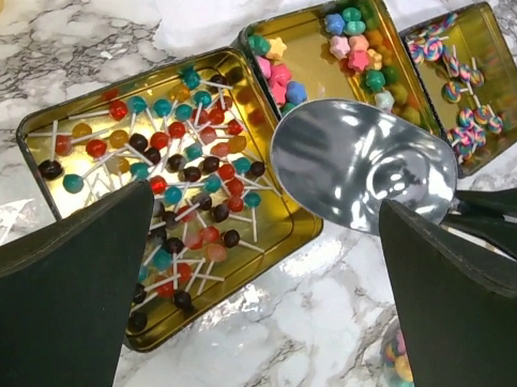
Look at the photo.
The distance from the camera to the silver metal scoop is 22 cm.
A gripper closing on the silver metal scoop needs an opening of about 6 cm.
From the viewpoint of this photo, the square gold tin at (x=324, y=76) is 43 cm away.
Measured end to end, the silver metal scoop is approximately 10 cm.
